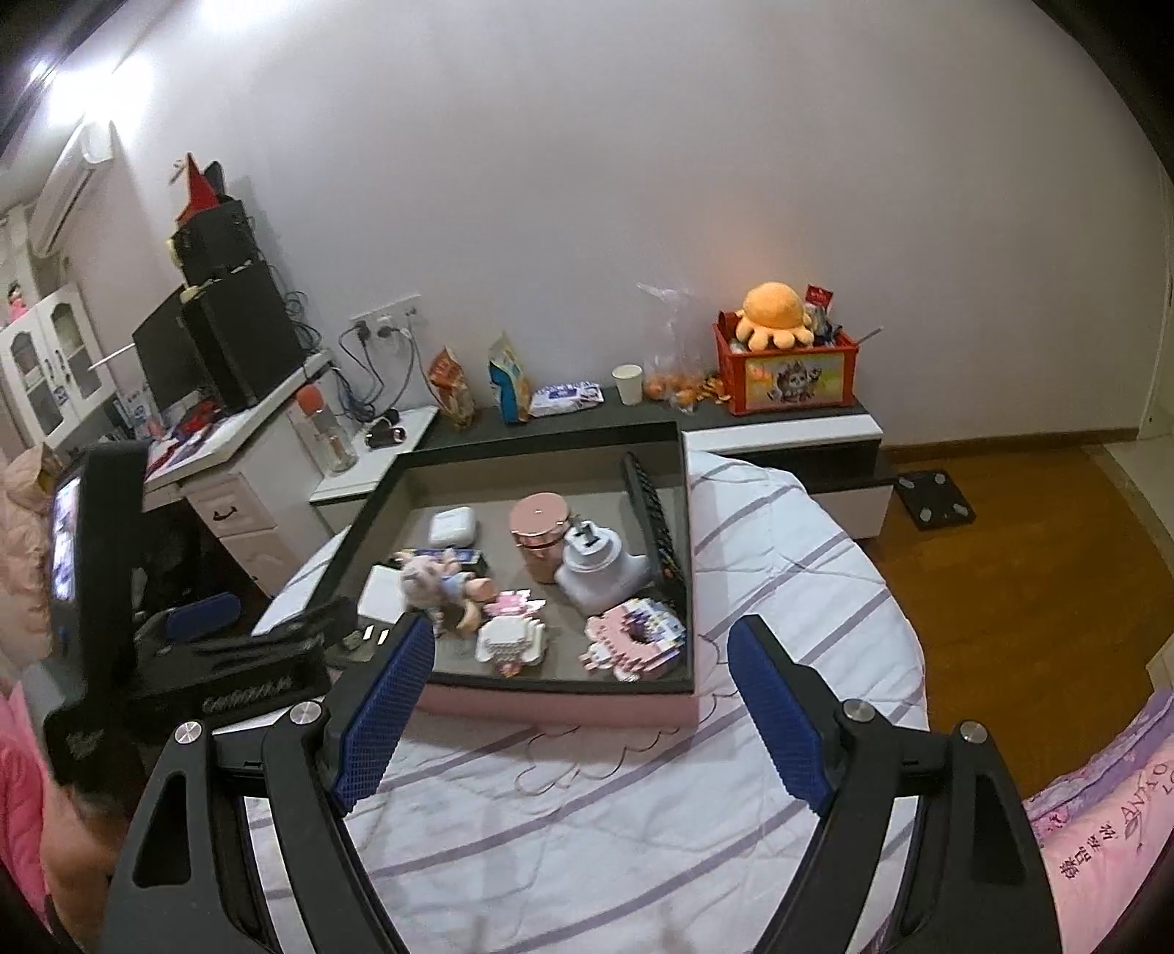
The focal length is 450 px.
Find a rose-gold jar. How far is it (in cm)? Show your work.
Location: (540, 518)
Opposite edges: (539, 493), (539, 583)
Size in the image = 583 − 493 = 90 px
Actual size ≈ 6.7 cm
Depth = focal length × actual size ÷ size in the image = 450 × 6.7 ÷ 90 = 33.5 cm
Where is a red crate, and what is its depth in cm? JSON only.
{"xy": [772, 379], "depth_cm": 96.0}
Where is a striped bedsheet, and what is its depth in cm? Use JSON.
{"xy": [499, 839], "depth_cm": 20.3}
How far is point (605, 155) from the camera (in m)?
0.850
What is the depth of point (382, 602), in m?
0.322
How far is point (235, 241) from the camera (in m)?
0.826
